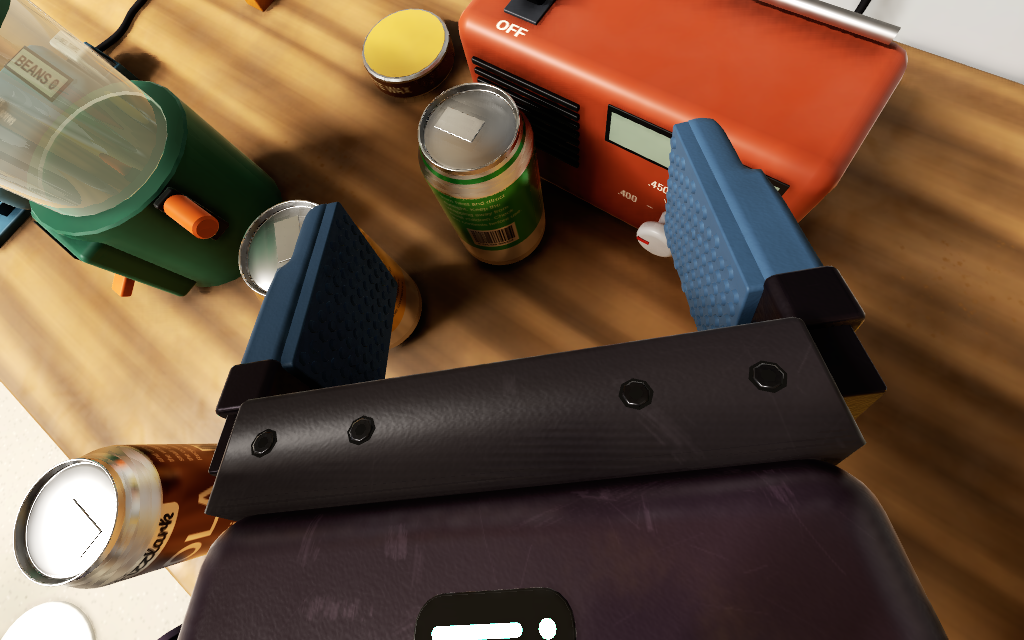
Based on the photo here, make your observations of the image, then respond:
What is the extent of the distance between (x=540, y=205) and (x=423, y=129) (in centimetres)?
9.0

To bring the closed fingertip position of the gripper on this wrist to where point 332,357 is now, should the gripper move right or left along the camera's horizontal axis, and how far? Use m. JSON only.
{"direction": "left", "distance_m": 0.043}

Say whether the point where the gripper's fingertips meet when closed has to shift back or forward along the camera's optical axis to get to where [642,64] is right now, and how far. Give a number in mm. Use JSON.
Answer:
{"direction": "forward", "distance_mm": 89}

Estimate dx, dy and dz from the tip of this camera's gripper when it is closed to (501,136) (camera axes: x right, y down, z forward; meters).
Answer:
(-0.005, -0.065, 0.097)

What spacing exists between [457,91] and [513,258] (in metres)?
0.12

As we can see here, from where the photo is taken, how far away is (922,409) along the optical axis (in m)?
0.27

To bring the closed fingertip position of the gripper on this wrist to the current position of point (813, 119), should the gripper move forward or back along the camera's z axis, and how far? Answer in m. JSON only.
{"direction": "forward", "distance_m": 0.068}

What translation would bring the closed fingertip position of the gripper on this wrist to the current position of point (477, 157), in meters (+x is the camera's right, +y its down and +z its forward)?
(-0.018, -0.053, 0.095)

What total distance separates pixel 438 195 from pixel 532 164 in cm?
5.6

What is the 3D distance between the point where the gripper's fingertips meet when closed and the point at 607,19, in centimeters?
16.9

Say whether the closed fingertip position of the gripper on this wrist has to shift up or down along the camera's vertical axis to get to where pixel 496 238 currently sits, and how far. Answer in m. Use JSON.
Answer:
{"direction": "up", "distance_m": 0.022}

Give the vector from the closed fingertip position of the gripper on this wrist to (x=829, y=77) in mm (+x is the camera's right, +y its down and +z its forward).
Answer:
(147, -82, 72)

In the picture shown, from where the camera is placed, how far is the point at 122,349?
364 millimetres

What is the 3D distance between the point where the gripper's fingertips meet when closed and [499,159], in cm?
10.4

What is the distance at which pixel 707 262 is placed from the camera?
3.71 inches

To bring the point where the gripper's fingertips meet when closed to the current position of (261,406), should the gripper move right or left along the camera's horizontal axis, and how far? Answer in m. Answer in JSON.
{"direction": "left", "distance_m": 0.044}

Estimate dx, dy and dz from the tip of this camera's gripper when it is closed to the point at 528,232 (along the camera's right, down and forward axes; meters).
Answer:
(0.011, -0.029, 0.163)

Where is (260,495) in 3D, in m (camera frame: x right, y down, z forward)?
(-0.039, 0.027, 0.067)

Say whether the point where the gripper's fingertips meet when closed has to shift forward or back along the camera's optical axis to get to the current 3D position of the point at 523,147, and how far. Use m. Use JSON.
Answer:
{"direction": "forward", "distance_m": 0.100}

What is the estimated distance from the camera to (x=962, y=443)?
261 millimetres
